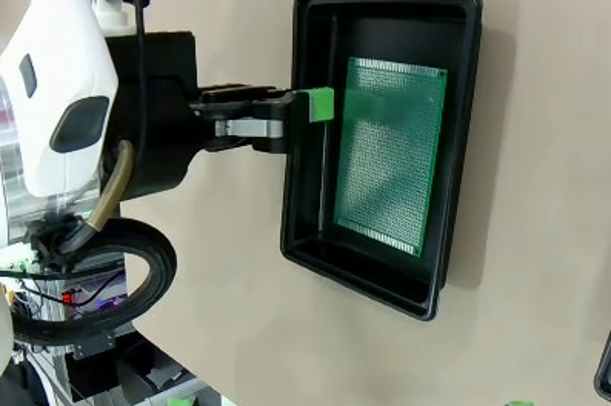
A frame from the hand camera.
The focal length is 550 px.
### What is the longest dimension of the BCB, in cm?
12 cm

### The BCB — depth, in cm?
35 cm

